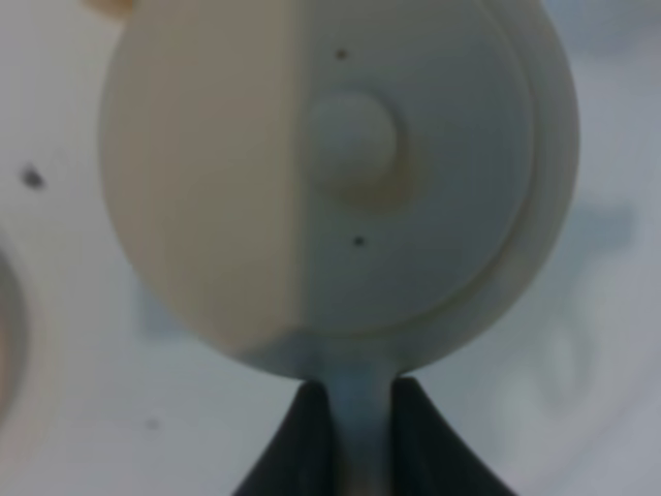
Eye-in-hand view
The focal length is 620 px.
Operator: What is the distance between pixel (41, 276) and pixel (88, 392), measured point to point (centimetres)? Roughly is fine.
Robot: I'd say 4 cm.
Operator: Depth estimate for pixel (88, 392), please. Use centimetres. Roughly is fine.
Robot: Maybe 21 cm.
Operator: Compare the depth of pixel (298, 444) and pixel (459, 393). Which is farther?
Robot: Pixel (459, 393) is farther.
